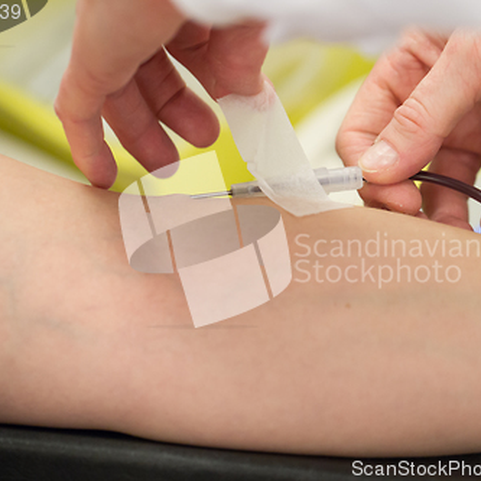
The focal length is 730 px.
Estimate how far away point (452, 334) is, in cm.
23.1
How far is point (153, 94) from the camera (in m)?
0.287
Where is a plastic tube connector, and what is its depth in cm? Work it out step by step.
Position in the image: (322, 176)
Edge pixels: (231, 191), (361, 176)
Size in pixels = √((361 − 231)² + (191 − 176)²) = 131 px
True size ≈ 4.7 cm
Depth = focal length × true size ÷ size in pixels = 730 × 4.7 ÷ 131 = 26.2 cm
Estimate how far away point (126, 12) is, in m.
0.178
